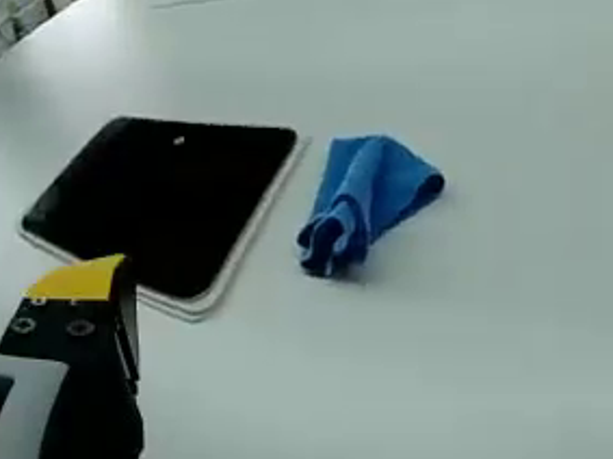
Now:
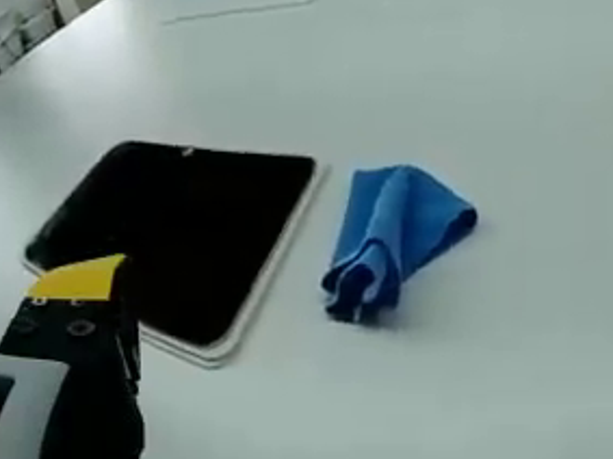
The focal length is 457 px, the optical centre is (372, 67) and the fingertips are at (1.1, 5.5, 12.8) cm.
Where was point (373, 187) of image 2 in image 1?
[348, 153]
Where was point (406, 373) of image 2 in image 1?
[376, 329]
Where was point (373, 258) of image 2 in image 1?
[343, 213]
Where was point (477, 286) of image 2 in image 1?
[447, 248]
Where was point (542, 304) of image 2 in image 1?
[507, 266]
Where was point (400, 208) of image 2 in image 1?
[372, 173]
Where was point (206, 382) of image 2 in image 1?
[189, 335]
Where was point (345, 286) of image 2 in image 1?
[318, 241]
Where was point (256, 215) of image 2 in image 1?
[240, 183]
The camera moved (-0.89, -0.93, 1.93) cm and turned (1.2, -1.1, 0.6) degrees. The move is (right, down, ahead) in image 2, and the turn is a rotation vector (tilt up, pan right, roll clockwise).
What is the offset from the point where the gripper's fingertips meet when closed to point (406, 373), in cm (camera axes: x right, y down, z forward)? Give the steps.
Same point in image 1: (376, 329)
Lens distortion: too large to triangulate
Depth ~ 17.6 cm
Right of the camera ~ 1.6 cm
Down from the camera ~ 14.1 cm
From the fingertips = (right, down, depth) - fingertips = (1.6, 14.1, 17.6) - (1.1, 5.5, 12.8) = (0.5, 8.6, 4.8) cm
Would the fingertips close on that exact spot? no
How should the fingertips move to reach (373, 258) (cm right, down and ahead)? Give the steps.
Same point in image 1: (343, 213)
Lens distortion: too large to triangulate
Depth ~ 19.5 cm
Right of the camera ~ 0.1 cm
Down from the camera ~ 8.7 cm
From the fingertips = (right, down, depth) - fingertips = (0.1, 8.7, 19.5) - (1.1, 5.5, 12.8) = (-1.0, 3.2, 6.7) cm
Would the fingertips close on that exact spot? no
